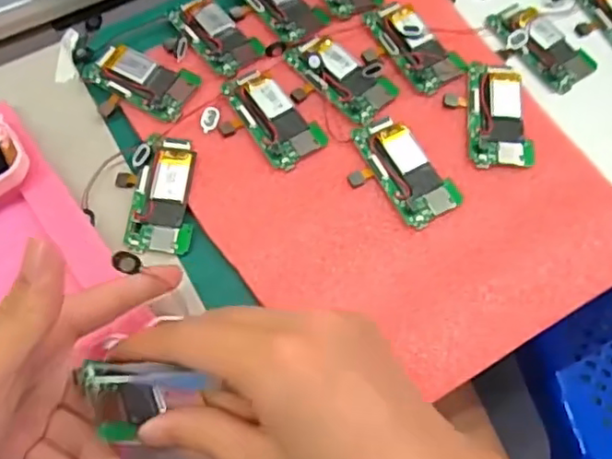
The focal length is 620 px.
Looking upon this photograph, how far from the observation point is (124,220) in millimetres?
373

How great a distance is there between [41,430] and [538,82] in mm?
352

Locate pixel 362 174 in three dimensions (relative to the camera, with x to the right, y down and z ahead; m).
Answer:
(0.034, -0.033, 0.371)

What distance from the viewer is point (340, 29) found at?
413 millimetres

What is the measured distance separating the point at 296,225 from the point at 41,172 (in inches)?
6.20

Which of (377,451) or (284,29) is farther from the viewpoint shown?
(284,29)

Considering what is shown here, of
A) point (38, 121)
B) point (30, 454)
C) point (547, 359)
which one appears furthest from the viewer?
point (547, 359)

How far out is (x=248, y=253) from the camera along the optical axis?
357mm

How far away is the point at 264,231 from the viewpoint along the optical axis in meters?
0.363

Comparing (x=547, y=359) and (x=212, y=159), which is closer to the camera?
(x=212, y=159)

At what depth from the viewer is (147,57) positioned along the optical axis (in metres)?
0.400

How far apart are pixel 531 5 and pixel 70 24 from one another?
12.51 inches

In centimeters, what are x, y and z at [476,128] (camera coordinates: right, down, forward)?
(10.4, -6.1, 37.9)

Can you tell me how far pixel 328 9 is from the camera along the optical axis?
0.420 meters

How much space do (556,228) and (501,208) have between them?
32 mm

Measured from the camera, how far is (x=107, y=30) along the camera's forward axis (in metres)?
0.427

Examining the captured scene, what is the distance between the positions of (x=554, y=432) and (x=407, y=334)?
39.0 centimetres

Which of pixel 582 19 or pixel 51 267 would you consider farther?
pixel 582 19

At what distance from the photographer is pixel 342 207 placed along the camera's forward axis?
14.46 inches

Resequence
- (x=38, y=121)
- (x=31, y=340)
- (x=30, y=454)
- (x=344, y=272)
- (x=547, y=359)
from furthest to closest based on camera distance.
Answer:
(x=547, y=359)
(x=38, y=121)
(x=344, y=272)
(x=30, y=454)
(x=31, y=340)

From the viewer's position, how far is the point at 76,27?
0.426 m

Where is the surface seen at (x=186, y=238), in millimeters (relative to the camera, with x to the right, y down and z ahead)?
(-70, 5, 364)

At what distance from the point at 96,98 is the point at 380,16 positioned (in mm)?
195
